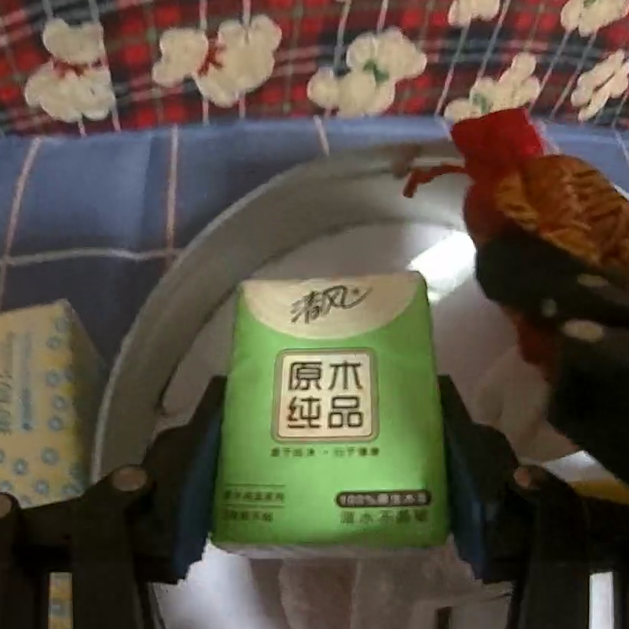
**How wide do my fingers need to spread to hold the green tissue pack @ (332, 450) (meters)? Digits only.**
0.047

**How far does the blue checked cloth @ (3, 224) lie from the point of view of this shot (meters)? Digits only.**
0.206

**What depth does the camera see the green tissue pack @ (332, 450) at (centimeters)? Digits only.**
9.0

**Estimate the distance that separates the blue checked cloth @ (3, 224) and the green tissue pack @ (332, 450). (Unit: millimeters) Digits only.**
217

